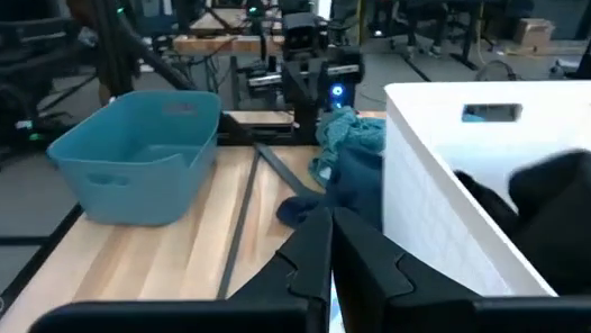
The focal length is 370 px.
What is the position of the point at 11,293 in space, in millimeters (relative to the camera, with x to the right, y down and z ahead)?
(-343, 153, 445)

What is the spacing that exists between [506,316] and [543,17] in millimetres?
5895

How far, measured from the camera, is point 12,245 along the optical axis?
1874 mm

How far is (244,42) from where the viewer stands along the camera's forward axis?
5.758 feet

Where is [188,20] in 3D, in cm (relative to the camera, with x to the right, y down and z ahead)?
(-60.9, -82.7, 207.8)

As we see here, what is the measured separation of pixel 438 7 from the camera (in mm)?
4618

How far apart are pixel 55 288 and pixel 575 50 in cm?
584.0

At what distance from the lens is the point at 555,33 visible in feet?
15.21

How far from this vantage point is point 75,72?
2.947 ft

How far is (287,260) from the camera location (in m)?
0.07

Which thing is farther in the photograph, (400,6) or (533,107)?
(400,6)

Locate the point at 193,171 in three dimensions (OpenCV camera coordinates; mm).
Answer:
(-158, 8, 573)

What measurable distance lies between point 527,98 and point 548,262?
0.797 ft

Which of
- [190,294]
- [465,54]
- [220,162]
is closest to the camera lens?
[190,294]

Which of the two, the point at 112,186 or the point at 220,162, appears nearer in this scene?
the point at 112,186

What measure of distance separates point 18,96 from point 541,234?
927 millimetres

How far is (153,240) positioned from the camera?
0.53 meters

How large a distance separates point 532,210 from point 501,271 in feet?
0.53

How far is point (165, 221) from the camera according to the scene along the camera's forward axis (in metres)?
0.55

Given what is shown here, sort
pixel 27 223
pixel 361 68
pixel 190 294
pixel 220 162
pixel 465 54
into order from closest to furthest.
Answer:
pixel 190 294 → pixel 361 68 → pixel 220 162 → pixel 27 223 → pixel 465 54

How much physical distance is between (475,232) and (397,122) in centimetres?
17.4

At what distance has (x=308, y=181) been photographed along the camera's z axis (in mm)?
659

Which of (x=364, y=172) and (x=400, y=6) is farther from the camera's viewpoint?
(x=400, y=6)
